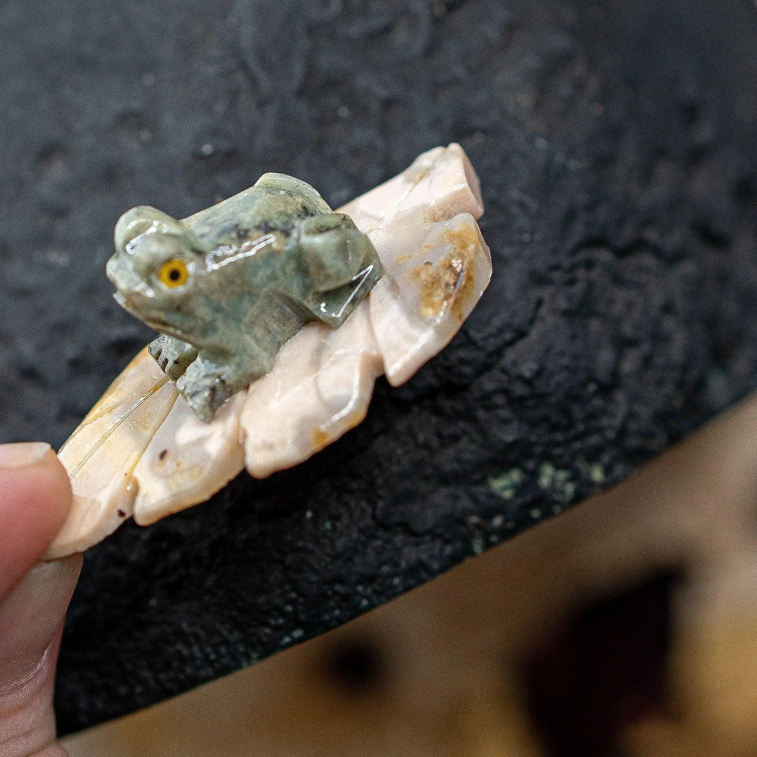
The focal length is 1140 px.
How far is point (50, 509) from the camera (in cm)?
13.0
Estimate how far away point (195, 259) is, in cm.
12.2
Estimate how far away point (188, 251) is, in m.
0.122
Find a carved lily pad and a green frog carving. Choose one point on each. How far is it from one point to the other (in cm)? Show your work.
Carved lily pad: pixel (304, 372), depth ≈ 12.5 cm
Green frog carving: pixel (238, 282), depth ≈ 12.4 cm
Gap across the image ≈ 1.2 cm
Depth gap = 12.5 − 12.4 = 0.1 cm
Total distance = √(gap across the image² + depth gap²) = √(1.2² + 0.1²) = 1.2 cm
